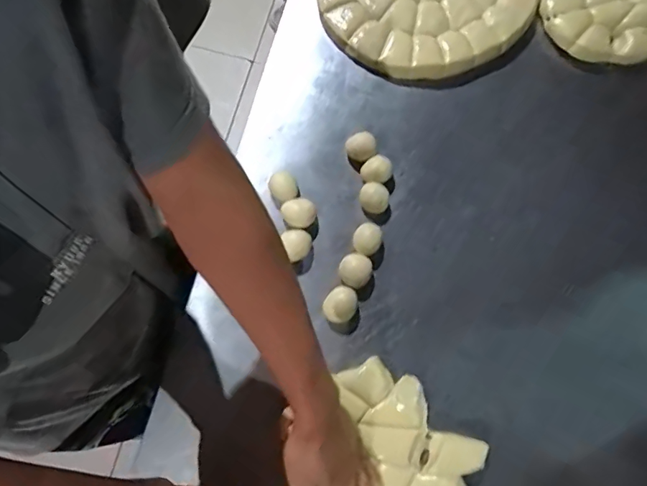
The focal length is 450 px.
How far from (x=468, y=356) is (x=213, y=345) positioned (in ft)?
1.000

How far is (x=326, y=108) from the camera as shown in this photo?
62.3 centimetres

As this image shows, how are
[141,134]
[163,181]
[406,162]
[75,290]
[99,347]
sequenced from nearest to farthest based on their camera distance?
1. [141,134]
2. [163,181]
3. [75,290]
4. [99,347]
5. [406,162]

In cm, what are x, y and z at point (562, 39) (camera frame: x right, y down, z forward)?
(34.3, -29.1, 64.7)

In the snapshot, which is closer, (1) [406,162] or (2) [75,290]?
(2) [75,290]

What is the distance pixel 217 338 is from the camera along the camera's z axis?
0.533 metres

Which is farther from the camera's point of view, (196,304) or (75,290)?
(196,304)

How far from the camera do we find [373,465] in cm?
49.4

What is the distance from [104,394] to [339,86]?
1.610ft

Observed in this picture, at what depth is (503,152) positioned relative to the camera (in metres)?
0.592

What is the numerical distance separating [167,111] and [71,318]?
0.194 metres

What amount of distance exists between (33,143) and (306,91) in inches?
17.12

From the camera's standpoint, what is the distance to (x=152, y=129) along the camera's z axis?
26.7 cm

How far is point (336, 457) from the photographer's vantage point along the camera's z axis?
0.447 meters

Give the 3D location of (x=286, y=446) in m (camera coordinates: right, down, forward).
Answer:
(-0.034, 0.188, 0.417)

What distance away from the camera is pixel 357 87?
62.5 cm

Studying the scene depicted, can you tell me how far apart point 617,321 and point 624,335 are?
0.018 meters

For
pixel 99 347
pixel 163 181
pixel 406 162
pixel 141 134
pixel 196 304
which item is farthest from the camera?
pixel 406 162

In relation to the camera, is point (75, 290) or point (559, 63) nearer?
point (75, 290)

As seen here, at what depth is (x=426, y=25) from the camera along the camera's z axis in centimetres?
63.2

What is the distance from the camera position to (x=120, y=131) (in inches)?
10.18

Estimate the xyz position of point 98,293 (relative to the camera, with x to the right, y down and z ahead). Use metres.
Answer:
(-0.185, 0.041, 0.370)

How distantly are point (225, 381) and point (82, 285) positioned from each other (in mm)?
229
